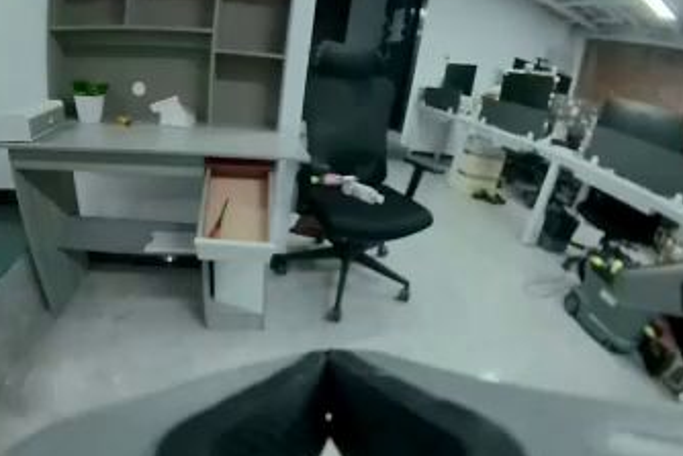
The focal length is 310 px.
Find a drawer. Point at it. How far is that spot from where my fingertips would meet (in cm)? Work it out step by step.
Where the fingertips would meet: at (334, 339), depth ≈ 11.0 cm
Drawer: at (236, 191), depth ≈ 96.8 cm
Forward = object depth - fingertip depth = 96.8 - 11.0 = 85.8 cm
Right of the fingertips ≈ -25.4 cm
Down from the fingertips ≈ -7.4 cm
Total distance = √(forward² + right² + down²) = √(85.8² + (-25.4)² + (-7.4)²) = 89.8 cm
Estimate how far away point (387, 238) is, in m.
1.256
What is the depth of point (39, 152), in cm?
77.2
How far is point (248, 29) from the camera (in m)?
1.120
